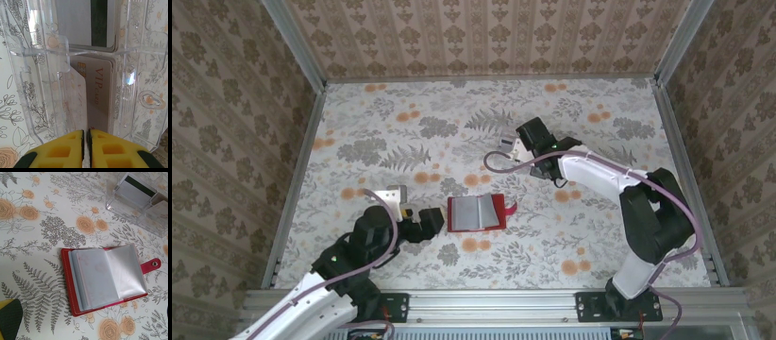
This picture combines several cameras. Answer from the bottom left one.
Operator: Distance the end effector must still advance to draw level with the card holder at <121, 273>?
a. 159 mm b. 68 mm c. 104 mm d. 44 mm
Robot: a.
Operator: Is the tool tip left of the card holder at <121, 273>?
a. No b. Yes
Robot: b.
